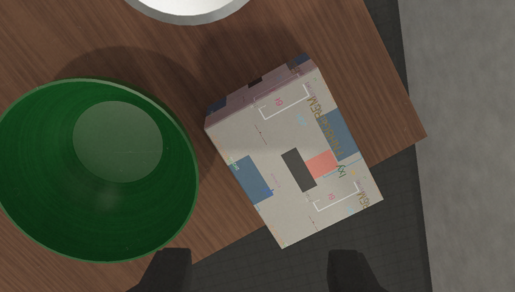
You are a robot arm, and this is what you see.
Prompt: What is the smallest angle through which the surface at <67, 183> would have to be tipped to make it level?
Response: 52 deg

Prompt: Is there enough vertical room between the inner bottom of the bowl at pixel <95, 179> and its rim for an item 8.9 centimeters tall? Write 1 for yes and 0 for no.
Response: 0

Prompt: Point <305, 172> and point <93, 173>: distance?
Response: 15.1 centimeters

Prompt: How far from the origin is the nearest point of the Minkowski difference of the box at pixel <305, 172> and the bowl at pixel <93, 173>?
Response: 0.9 centimeters

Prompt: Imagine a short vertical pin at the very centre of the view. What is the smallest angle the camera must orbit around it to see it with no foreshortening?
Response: 67 deg

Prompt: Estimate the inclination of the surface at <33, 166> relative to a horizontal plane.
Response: 60 deg

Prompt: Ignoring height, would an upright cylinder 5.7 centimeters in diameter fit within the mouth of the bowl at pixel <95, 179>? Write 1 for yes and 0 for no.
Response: 1

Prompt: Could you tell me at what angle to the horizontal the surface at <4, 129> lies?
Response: 80 deg

